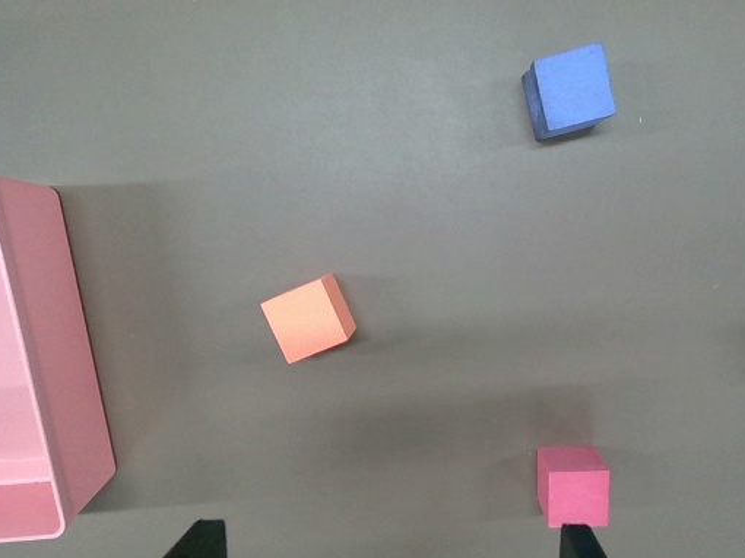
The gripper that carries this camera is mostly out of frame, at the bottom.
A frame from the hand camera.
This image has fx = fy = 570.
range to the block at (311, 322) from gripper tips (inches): 14.0
